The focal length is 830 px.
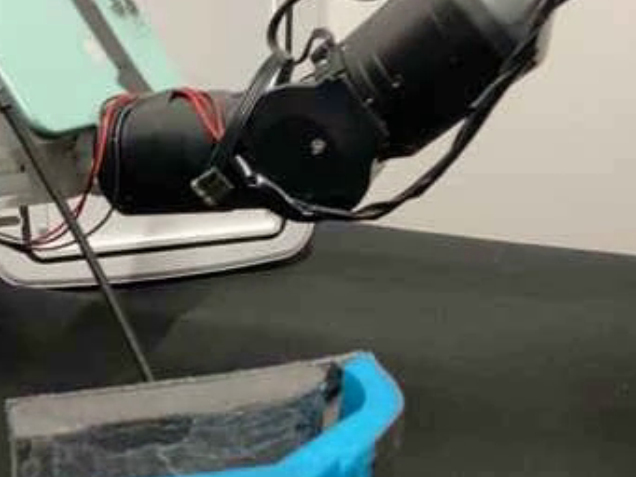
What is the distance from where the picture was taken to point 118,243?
0.652 m

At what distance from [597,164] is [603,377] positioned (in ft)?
0.867

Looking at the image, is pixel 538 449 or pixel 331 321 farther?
pixel 331 321

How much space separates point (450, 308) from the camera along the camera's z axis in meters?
0.638

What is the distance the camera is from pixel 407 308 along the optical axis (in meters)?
0.635

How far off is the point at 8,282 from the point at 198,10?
0.254 metres

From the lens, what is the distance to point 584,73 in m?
0.734

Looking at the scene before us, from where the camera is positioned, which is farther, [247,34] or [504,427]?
[247,34]

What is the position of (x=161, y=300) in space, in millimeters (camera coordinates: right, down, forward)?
(-119, 47, 625)

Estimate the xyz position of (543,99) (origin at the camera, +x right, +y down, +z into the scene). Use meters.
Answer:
(0.192, -0.118, 0.748)

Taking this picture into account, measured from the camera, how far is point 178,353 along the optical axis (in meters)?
0.546

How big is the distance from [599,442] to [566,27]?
387mm

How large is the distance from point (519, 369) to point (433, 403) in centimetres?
7.8

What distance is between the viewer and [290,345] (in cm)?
56.6

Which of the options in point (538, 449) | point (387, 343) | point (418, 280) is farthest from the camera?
point (418, 280)

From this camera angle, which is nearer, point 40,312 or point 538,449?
point 538,449

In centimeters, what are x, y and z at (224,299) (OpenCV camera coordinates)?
(-7.2, 4.7, 63.5)

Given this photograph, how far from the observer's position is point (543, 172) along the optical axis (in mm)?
766

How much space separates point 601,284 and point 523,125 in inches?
6.18

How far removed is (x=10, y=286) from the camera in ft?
2.084

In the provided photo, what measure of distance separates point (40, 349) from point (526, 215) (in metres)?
0.453

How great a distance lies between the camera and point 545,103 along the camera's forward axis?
2.456 ft

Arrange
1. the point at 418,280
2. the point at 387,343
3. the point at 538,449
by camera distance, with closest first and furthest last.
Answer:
1. the point at 538,449
2. the point at 387,343
3. the point at 418,280
